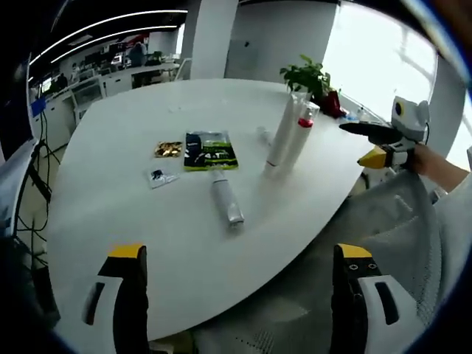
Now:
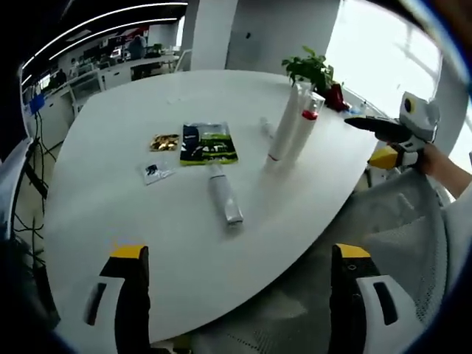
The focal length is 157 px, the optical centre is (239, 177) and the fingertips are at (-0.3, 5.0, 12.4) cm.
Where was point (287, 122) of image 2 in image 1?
[284, 129]
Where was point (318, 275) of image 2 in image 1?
[313, 276]
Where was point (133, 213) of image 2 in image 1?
[139, 215]
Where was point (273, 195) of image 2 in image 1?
[272, 199]
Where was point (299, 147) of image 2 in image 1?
[296, 154]
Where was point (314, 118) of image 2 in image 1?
[309, 125]
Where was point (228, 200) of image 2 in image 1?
[230, 204]
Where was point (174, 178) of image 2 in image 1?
[178, 182]
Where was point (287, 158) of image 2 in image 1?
[285, 164]
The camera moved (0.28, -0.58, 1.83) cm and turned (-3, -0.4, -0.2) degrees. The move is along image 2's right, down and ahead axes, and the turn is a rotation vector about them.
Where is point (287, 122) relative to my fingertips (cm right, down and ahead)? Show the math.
In image 1: (284, 129)
Lens distortion: small
Corrected for the turn = (284, 129) rotated by (3, 0.4, 0.2) degrees = (286, 120)
Disparity in y = 120 − 122 = -2 px, too small to triangulate
Depth ≈ 23.6 cm
Right of the camera ≈ 7.8 cm
Down from the camera ≈ -9.0 cm
From the fingertips = (right, down, depth) − fingertips = (7.8, -9.0, 23.6) − (-0.3, 5.0, 12.4) = (8.1, -14.0, 11.2) cm
Between the fingers? no
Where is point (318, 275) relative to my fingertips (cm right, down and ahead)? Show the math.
In image 1: (313, 276)
Lens distortion: too large to triangulate
Depth ≈ 19.1 cm
Right of the camera ≈ 12.7 cm
Down from the camera ≈ 15.8 cm
From the fingertips = (right, down, depth) − fingertips = (12.7, 15.8, 19.1) − (-0.3, 5.0, 12.4) = (13.0, 10.8, 6.7) cm
Between the fingers? no
